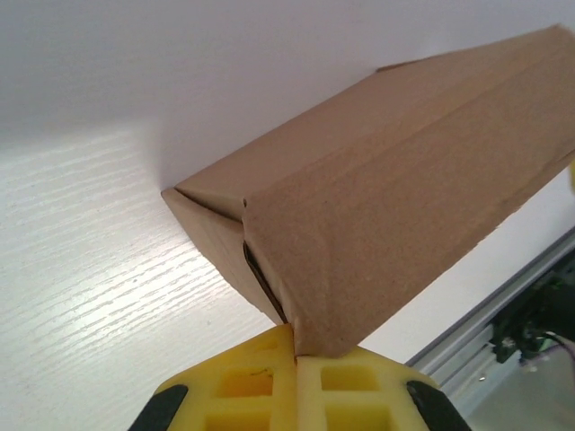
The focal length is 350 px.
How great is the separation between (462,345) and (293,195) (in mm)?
387

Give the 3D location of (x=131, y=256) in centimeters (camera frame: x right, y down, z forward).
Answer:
(-7.3, 2.0, 16.8)

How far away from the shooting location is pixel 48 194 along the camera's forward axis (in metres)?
0.14

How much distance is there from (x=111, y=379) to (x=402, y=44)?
0.852 feet

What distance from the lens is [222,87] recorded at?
0.17 m

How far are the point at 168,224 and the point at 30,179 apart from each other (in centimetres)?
5.9

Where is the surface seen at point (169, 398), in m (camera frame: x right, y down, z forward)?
(-0.020, 0.032, 0.061)

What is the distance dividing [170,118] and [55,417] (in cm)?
15.4

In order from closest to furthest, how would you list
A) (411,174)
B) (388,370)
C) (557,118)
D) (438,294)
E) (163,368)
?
(388,370) → (411,174) → (557,118) → (163,368) → (438,294)

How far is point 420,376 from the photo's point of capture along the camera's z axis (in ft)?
0.21

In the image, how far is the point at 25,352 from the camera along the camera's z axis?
0.507ft

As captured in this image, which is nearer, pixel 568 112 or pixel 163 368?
pixel 568 112

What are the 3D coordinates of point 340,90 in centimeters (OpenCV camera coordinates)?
(3.3, -7.4, 20.9)

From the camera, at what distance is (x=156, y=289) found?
0.589 ft

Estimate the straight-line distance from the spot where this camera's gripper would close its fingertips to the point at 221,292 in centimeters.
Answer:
11.4

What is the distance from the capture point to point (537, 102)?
4.50 inches

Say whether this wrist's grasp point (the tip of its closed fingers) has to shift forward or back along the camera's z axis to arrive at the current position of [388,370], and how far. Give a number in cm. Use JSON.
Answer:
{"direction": "back", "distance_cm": 2.6}

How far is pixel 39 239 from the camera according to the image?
0.480ft

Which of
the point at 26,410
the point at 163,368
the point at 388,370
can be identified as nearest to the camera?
the point at 388,370

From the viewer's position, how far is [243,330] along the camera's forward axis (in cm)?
21.6

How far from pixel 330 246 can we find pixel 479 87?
75 mm

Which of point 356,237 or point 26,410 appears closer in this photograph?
point 356,237

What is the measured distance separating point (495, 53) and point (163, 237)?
159 millimetres

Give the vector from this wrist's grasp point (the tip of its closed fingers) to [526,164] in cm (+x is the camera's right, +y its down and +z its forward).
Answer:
(7.2, -5.0, 1.4)

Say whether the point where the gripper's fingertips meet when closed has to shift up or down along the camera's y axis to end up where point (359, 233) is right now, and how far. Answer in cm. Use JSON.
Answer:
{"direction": "up", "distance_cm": 3.0}

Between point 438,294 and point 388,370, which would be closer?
point 388,370

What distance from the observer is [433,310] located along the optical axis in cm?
33.1
